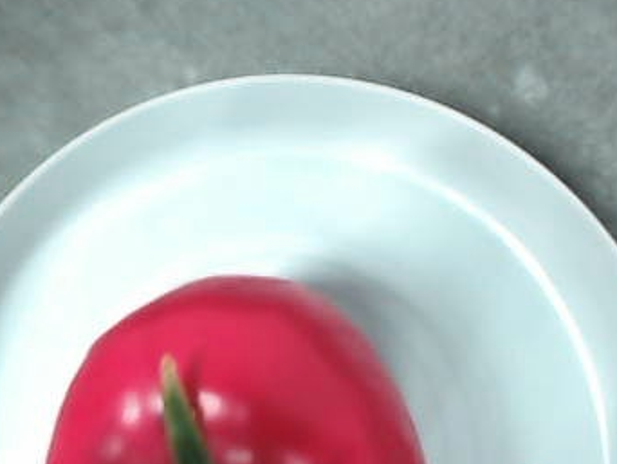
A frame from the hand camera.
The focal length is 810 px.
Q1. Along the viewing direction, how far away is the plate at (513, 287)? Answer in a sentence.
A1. In this image, the depth of the plate at (513, 287) is roughly 19.9 cm.

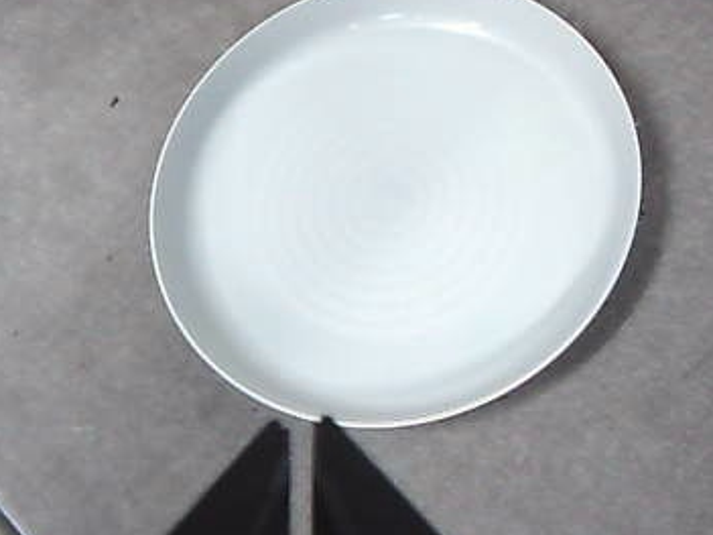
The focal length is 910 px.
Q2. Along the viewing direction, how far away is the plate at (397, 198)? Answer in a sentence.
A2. In this image, the depth of the plate at (397, 198) is roughly 35.6 cm.

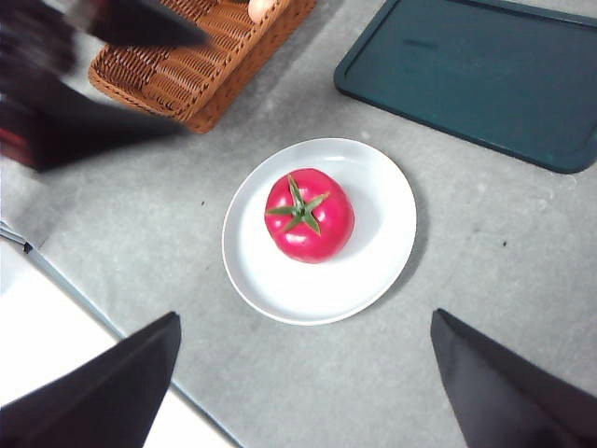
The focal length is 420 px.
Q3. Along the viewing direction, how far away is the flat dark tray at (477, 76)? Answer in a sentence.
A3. In this image, the depth of the flat dark tray at (477, 76) is roughly 41.7 cm.

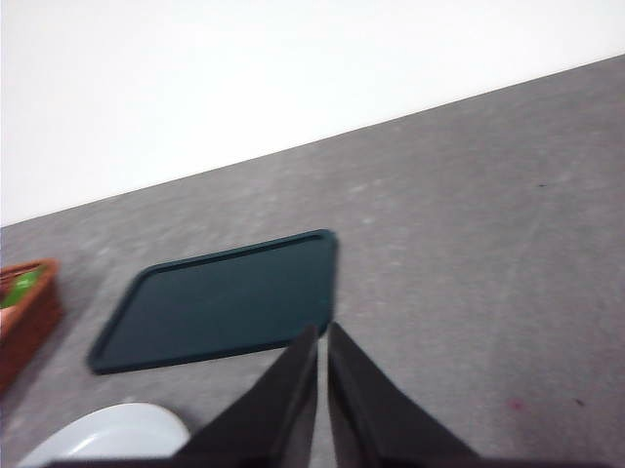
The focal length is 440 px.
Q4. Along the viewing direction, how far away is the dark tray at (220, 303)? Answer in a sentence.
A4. In this image, the depth of the dark tray at (220, 303) is roughly 47.0 cm.

